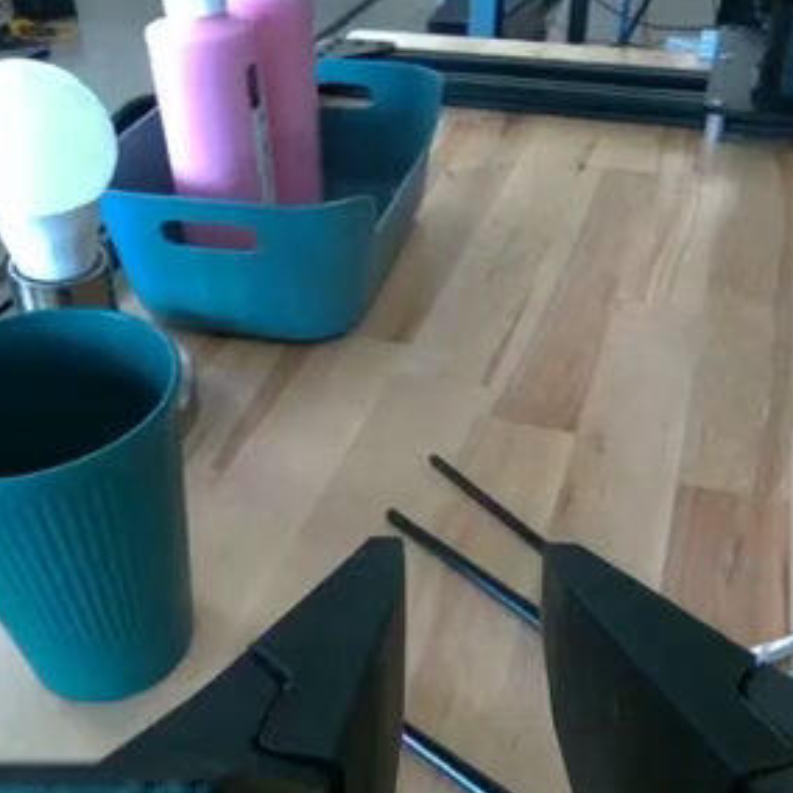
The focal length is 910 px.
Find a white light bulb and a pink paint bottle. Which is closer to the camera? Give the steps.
White light bulb: at (29, 138), depth ~ 30.5 cm
Pink paint bottle: at (202, 43), depth ~ 37.2 cm
Compare the depths: 30.5 < 37.2
Closer: white light bulb
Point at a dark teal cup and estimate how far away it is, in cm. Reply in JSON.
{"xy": [20, 423], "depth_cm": 28.3}
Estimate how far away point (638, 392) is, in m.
0.41
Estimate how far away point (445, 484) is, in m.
0.37
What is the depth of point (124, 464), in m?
0.23
